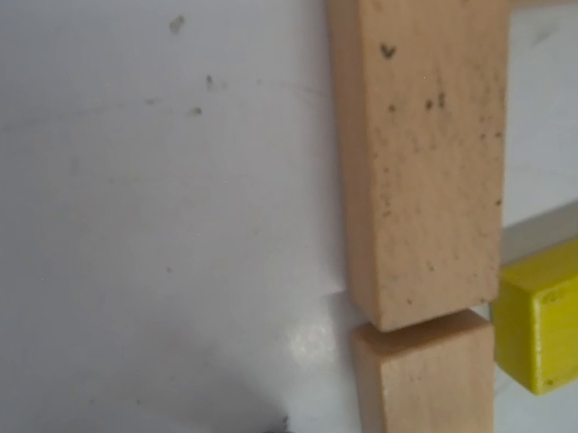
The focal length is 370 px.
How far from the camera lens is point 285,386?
8.9 cm

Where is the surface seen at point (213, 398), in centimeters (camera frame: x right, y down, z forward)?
(-1.8, 4.0, 8.4)

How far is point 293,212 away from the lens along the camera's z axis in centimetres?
8.0

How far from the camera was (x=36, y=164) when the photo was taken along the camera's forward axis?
65mm

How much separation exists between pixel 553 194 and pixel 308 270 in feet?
0.211

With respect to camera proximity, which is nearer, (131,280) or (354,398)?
(131,280)

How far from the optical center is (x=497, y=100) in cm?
6.9

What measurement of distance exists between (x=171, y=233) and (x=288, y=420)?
0.054m

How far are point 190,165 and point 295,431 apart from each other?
67mm

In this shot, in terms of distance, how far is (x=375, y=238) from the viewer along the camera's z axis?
2.73 inches

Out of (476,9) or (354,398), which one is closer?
(476,9)

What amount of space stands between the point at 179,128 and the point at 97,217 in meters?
0.022

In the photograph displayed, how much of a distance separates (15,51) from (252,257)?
0.053m

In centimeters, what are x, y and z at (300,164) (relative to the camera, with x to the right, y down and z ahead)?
(0.2, -1.0, 7.7)

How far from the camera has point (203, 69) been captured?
0.226 ft

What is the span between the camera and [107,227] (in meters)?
0.070

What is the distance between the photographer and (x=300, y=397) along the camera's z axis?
9.1cm

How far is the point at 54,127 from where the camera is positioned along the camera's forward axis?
0.213 feet

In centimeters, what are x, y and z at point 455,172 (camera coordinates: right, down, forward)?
(3.0, -0.7, 7.0)

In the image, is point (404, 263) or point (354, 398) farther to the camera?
point (354, 398)

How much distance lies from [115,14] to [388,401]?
8.7 centimetres
